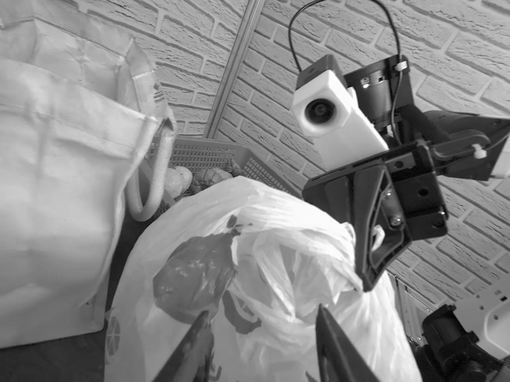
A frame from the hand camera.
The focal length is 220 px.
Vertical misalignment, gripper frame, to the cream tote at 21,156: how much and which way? 3.9 centimeters up
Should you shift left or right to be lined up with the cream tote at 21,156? left
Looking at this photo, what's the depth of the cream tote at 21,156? 15.4 centimeters
